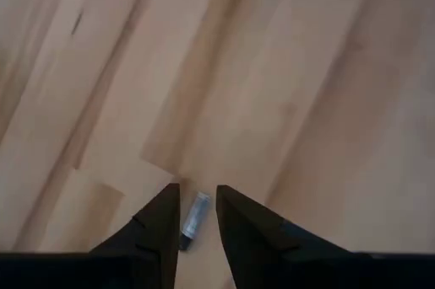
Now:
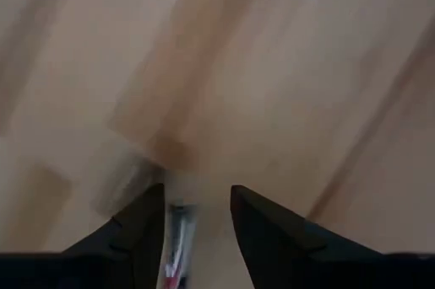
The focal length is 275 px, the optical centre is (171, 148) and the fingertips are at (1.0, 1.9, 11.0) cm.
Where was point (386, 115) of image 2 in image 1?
[300, 145]
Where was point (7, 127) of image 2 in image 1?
[83, 162]
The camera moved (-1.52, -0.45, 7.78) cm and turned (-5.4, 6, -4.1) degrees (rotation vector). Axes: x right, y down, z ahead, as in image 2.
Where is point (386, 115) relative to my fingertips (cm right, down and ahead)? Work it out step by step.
Same point in image 1: (300, 145)
Lens distortion: small
Without the rotation = (300, 145) rotated by (5.4, -6, 4.1) degrees = (268, 128)
Shift in x = 268 - 386 = -118 px
Pixels from centre = 268 - 171 = 97 px
Depth = (focal length * move right - pixels from centre * move ahead) / shift = (275 * (-1.52) - 97 * 7.78) / (-118) = (-418 - 754.66) / (-118) = -1172.66 / (-118) = 9.9 cm
Right of the camera = (x - centre x) * depth / focal length = (386 - 171) * 9.9 / 275 = 7.7 cm
Down from the camera = (y - centre y) * depth / focal length = (115 - 148) * 9.9 / 275 = -1.2 cm
Offset = (right, down, depth) - fingertips = (7.7, -1.2, 9.9) - (1.0, 1.9, 11.0) = (6.7, -3.1, -1.1) cm
Between the fingers? no
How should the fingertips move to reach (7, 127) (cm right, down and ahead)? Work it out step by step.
Same point in image 1: (83, 162)
Lens distortion: small
Without the rotation = (83, 162) rotated by (5.4, -6, 4.1) degrees = (50, 128)
Shift in x = 50 - 7 = 43 px
Pixels from centre = 50 - 171 = -121 px
Depth = (focal length * move right - pixels from centre * move ahead) / shift = (275 * (-1.52) - (-121) * 7.78) / 43 = (-418 - (-941.38)) / 43 = 523.38 / 43 = 12.2 cm
Right of the camera = (x - centre x) * depth / focal length = (7 - 171) * 12.2 / 275 = -7.3 cm
Down from the camera = (y - centre y) * depth / focal length = (127 - 148) * 12.2 / 275 = -0.9 cm
Offset = (right, down, depth) - fingertips = (-7.3, -0.9, 12.2) - (1.0, 1.9, 11.0) = (-8.3, -2.8, 1.2) cm
Between the fingers? no
